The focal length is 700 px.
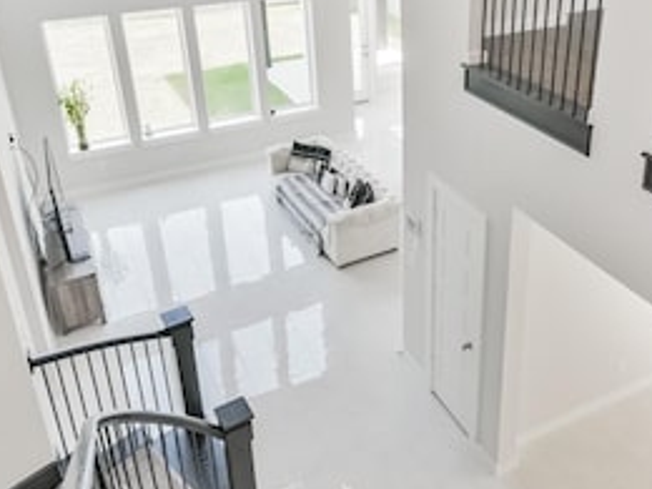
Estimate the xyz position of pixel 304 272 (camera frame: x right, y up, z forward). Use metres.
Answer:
(-0.19, -0.26, 7.73)

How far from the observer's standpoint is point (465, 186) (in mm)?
4575

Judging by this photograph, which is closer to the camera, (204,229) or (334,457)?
(334,457)

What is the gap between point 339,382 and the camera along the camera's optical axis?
20.2 feet

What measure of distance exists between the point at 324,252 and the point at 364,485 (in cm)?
321

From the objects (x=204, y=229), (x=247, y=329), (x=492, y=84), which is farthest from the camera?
(x=204, y=229)

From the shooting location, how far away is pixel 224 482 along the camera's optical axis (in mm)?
4854

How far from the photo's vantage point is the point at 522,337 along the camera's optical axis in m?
4.78

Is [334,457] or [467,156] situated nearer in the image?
[467,156]

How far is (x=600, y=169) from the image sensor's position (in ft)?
10.5

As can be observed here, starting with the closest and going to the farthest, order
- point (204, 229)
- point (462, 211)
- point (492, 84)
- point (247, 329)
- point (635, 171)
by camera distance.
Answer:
1. point (635, 171)
2. point (492, 84)
3. point (462, 211)
4. point (247, 329)
5. point (204, 229)

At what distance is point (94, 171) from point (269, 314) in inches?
162

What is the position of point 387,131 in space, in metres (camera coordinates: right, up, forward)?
(1.02, 1.83, 10.86)

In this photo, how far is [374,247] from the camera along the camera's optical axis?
7.80m

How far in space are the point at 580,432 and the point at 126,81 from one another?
712 centimetres

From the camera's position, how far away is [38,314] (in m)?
5.84

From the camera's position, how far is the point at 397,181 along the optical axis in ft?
30.4

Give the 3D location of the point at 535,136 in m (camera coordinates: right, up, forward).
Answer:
(1.17, 0.60, 3.69)

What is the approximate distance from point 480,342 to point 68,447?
9.54 ft

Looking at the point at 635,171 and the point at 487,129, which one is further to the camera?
the point at 487,129

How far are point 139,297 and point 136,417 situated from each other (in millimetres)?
4278

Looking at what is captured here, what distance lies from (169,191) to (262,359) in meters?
4.04

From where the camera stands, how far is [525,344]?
4.88m
